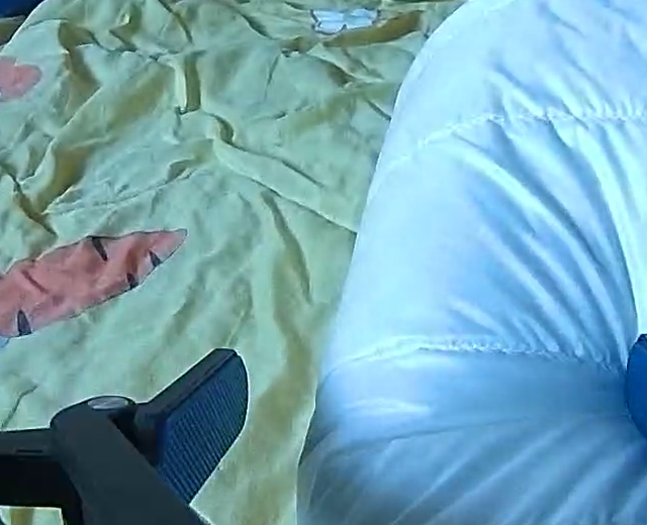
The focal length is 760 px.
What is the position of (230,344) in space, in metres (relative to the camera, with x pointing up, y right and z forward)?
(-0.027, -0.030, 0.244)

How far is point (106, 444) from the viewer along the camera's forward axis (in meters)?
0.093

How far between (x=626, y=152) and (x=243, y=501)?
129 millimetres

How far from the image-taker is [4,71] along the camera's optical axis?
448 mm

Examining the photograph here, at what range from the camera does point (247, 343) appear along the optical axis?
244mm

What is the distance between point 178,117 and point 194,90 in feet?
0.087

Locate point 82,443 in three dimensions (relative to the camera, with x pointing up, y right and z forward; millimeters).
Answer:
(-24, -31, 93)

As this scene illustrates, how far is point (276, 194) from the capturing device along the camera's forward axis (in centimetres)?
31.8

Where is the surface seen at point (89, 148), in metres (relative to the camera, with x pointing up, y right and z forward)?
(0.054, -0.119, 0.366)

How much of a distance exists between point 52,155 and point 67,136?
0.019 metres

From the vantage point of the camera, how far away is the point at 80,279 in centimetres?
28.0

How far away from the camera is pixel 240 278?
0.895 ft

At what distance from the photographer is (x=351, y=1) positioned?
53.4cm

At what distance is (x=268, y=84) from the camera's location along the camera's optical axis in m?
0.407

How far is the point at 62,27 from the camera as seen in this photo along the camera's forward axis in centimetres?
46.7
